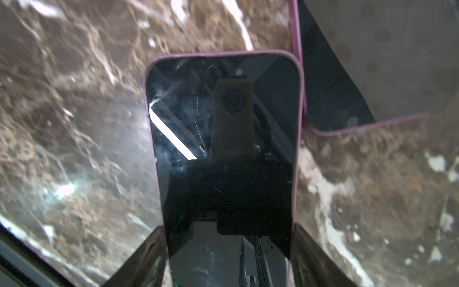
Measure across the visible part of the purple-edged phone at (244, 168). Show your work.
Physical size: about 7.4 cm
Edge pixels: (155, 168), (295, 168)
Apparent size = 295 - 155 = 140 px
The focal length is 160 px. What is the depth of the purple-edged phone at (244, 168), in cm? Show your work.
Depth = focal length * physical size / apparent size = 160 * 7.4 / 140 = 8.5 cm
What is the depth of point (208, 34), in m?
0.076
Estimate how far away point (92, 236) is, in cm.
9.9
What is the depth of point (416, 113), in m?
0.081
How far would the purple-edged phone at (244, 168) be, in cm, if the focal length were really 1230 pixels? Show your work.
Depth = focal length * physical size / apparent size = 1230 * 7.4 / 140 = 65.0 cm
